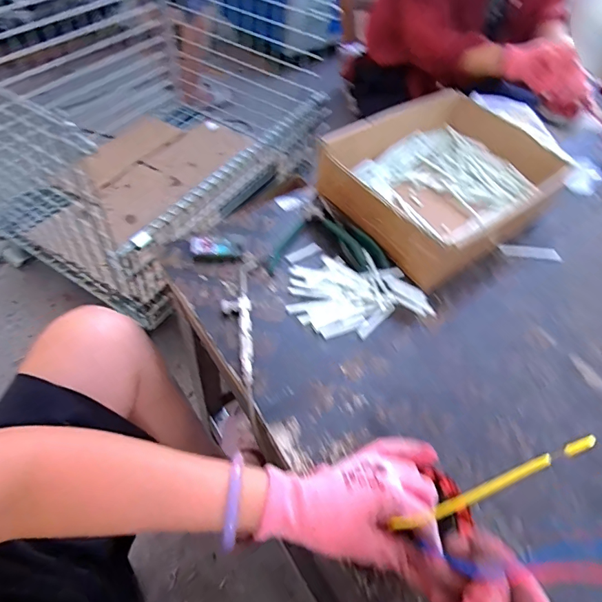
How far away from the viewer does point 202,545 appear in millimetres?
868

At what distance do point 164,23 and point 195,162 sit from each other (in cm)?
44.6

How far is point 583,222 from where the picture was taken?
66.2cm

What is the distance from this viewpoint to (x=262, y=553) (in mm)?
856

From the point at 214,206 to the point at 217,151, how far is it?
55.5cm

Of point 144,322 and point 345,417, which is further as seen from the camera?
point 144,322

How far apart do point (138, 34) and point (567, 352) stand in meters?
1.457

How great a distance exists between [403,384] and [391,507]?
15.9 cm

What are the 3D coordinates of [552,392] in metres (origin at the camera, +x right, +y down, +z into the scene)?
(0.291, 0.104, 0.503)

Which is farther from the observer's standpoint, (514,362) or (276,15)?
(276,15)

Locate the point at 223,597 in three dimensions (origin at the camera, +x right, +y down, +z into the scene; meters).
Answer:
(-0.140, 0.535, 0.825)

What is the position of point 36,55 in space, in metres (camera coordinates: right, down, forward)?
(-0.710, -0.662, 1.092)

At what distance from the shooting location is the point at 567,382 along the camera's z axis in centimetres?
51.5

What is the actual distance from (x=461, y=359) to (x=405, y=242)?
0.155 meters

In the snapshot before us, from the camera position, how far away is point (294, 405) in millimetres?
457

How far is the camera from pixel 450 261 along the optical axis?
0.522 m

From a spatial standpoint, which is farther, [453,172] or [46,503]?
[453,172]

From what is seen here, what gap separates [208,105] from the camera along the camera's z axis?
1.672m

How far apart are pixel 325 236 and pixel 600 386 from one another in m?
0.378

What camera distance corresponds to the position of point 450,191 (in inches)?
26.79

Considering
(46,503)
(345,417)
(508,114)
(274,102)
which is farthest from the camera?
(274,102)

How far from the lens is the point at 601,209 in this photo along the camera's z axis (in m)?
0.681

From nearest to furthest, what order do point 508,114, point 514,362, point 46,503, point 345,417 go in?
point 46,503, point 345,417, point 514,362, point 508,114
